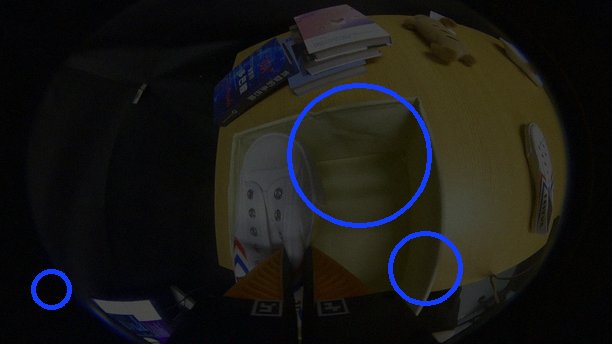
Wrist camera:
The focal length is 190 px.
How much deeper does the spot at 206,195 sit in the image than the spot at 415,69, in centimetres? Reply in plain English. The spot at 206,195 is 47.4 centimetres farther back.
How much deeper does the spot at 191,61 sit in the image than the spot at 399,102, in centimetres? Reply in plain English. Something like 43.0 centimetres.
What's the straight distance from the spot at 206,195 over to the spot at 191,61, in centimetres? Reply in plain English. Close to 71.8 centimetres.
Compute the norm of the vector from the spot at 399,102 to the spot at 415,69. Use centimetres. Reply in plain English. Roughly 27.5 centimetres.
